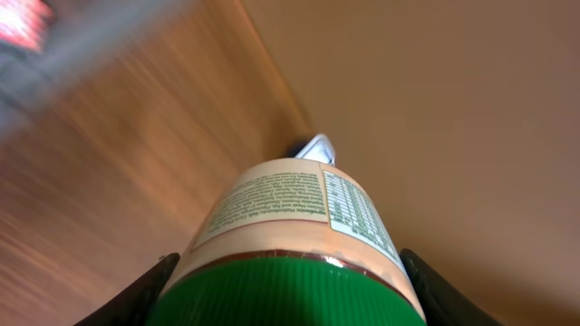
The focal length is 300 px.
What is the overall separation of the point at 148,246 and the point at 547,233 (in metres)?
0.782

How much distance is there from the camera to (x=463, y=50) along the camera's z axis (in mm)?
440

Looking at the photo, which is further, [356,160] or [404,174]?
[356,160]

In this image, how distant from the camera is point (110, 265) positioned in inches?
16.31

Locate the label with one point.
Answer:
(271,201)

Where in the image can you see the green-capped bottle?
[294,258]

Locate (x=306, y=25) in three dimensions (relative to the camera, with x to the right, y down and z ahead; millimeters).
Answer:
(30, -259, 550)

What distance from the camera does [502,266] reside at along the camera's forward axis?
77.3 cm

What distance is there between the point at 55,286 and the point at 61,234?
2.56 inches

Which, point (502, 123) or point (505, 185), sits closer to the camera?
point (502, 123)

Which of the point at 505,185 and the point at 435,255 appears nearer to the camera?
the point at 505,185

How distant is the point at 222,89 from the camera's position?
1.803 ft

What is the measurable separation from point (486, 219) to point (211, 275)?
0.780 meters

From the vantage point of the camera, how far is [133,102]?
435 mm

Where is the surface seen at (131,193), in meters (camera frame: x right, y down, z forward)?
(-0.236, 0.044, 0.434)

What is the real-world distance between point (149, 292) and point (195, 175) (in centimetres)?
46.3

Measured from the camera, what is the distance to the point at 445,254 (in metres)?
0.870

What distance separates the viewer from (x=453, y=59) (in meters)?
0.457

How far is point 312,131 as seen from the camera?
74.4cm
